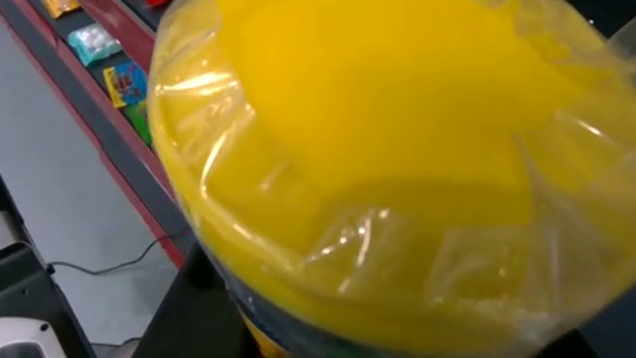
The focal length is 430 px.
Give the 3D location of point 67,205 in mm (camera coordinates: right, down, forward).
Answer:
(-799, 84, 1349)

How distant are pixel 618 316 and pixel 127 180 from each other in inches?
49.86

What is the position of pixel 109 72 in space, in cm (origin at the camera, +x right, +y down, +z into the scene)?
(-46.1, -23.4, 93.6)

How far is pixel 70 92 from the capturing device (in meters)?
1.481

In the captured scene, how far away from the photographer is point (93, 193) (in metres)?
1.361

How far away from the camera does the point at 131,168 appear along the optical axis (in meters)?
1.302

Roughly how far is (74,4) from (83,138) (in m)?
0.519

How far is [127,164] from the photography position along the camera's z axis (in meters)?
1.309

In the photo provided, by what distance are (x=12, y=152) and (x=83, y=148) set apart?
25.6 centimetres

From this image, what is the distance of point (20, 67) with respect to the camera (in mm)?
1664

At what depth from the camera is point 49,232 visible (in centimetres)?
130.6

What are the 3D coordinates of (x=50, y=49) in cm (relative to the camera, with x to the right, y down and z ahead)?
(-101.3, -49.1, 159.5)

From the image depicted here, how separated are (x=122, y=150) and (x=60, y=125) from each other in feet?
1.184

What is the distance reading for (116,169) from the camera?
1.317 m

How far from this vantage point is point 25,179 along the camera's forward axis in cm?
140.6

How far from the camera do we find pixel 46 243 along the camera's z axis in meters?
1.289

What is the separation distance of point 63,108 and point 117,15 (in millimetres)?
1307
